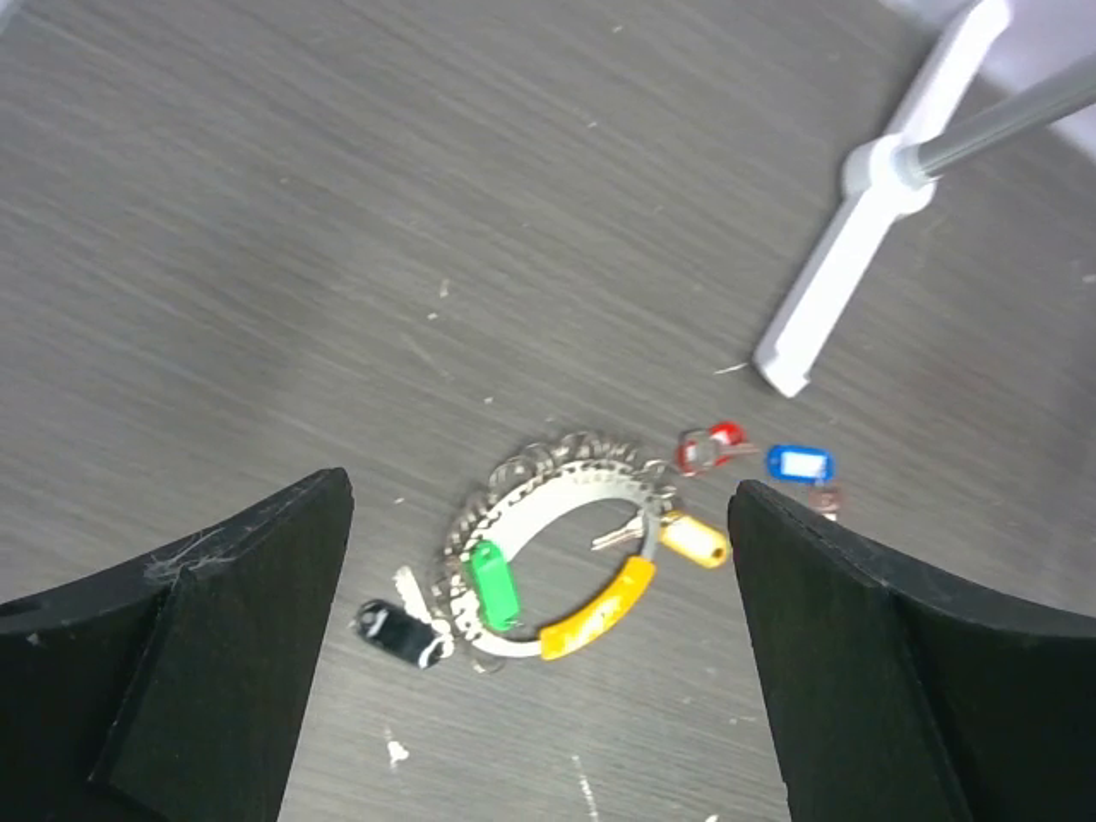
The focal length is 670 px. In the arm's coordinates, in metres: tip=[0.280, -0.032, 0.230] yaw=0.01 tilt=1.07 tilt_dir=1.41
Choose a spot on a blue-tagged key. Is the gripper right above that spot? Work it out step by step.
Blue-tagged key: pixel (793, 463)
Spot straight below the gripper: (413, 509)
Error right in the image ~ 0.236 m
Error up in the image ~ 0.034 m
Image right, in the arm's axes = (cos(yaw), sin(yaw)) = (cos(0.01), sin(0.01)) = (1.000, 0.010)
Image up, in the arm's axes = (-sin(yaw), cos(yaw)) = (-0.010, 1.000)
Move = error right * image right + error up * image up = 0.236 * (1.000, 0.010) + 0.034 * (-0.010, 1.000) = (0.236, 0.036) m
Target = tip + move = (0.280, -0.032) + (0.236, 0.036) = (0.516, 0.004) m
Length of the move = sqrt(0.236**2 + 0.036**2) = 0.239 m
Lined up (within 0.02 m)? 0.239 >= 0.02, so no
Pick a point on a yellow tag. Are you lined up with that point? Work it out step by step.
Yellow tag: pixel (687, 535)
Spot straight below the gripper: (413, 509)
Error right in the image ~ 0.159 m
Error up in the image ~ -0.012 m
Image right, in the arm's axes = (cos(yaw), sin(yaw)) = (cos(0.01), sin(0.01)) = (1.000, 0.010)
Image up, in the arm's axes = (-sin(yaw), cos(yaw)) = (-0.010, 1.000)
Move = error right * image right + error up * image up = 0.159 * (1.000, 0.010) + (-0.012) * (-0.010, 1.000) = (0.159, -0.010) m
Target = tip + move = (0.280, -0.032) + (0.159, -0.010) = (0.439, -0.042) m
Length of the move = sqrt(0.159**2 + (-0.010)**2) = 0.159 m
Lined up (within 0.02 m)? 0.159 >= 0.02, so no
